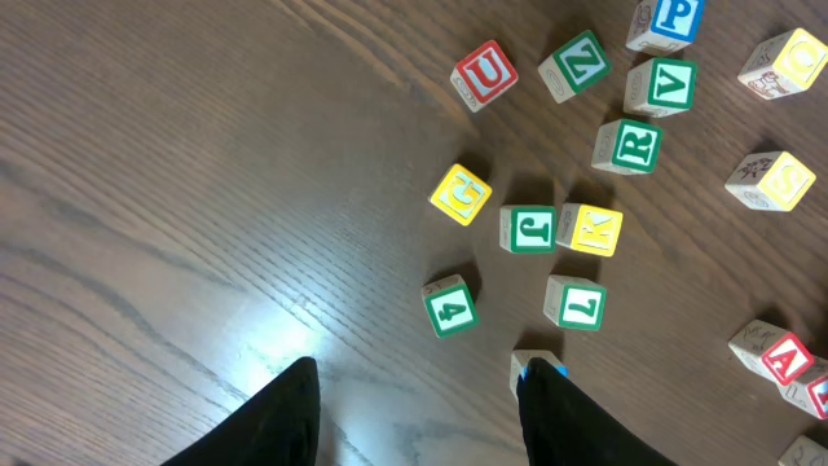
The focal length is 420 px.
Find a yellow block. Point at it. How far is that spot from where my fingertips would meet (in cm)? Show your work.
Where the fingertips would meet: pixel (412, 383), depth ≈ 9.5 cm
Yellow block: pixel (461, 194), depth ≈ 26.8 cm
Ahead = object depth − fingertip depth = 26.8 − 9.5 = 17.3 cm
Right of the fingertips ≈ 2.9 cm
Down from the fingertips ≈ -5.9 cm
Total distance = √(ahead² + right² + down²) = √(17.3² + 2.9² + (-5.9)²) = 18.5 cm
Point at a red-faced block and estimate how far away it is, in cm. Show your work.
Pixel: (484, 75)
Edge pixels: (469, 56), (497, 96)
Size in the image = √((497 − 469)² + (96 − 56)²) = 49 px
True size ≈ 3.0 cm
Distance from the camera = focal length × true size ÷ size in the image = 420 × 3.0 ÷ 49 = 25.7 cm
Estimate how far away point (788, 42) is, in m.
0.266
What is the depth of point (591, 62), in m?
0.262
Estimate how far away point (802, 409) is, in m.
0.298
